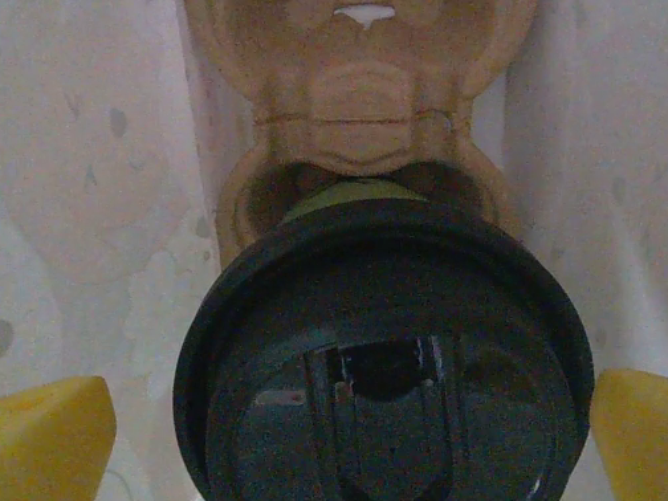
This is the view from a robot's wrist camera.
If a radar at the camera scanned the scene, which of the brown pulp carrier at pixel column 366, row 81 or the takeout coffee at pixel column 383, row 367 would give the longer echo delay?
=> the brown pulp carrier
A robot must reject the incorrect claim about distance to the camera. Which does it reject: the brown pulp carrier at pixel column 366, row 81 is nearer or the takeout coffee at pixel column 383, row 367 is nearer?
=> the brown pulp carrier is nearer
